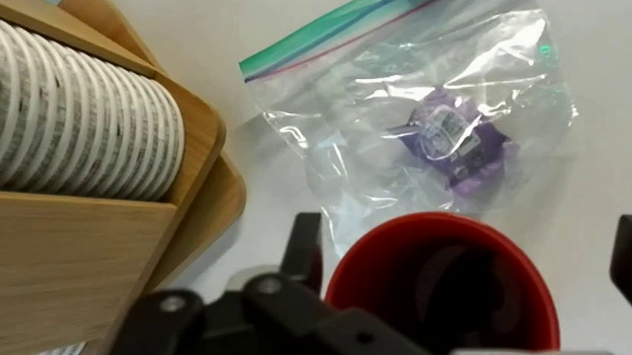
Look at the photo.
The purple wrapped sweet at (452, 137): less than 0.14 metres from camera?
1) No
2) Yes
=> 1) No
Is the spot at pixel (94, 153) further back in the scene than the spot at pixel (119, 302)?
1) No
2) Yes
=> 1) No
The spot at pixel (309, 241) and the spot at pixel (306, 167): which one is nearer to the camera?
1) the spot at pixel (309, 241)
2) the spot at pixel (306, 167)
=> 1) the spot at pixel (309, 241)
Quick one: depth of the spot at pixel (556, 294)?
1) 0.095 metres
2) 0.281 metres
3) 0.163 metres
=> 2) 0.281 metres
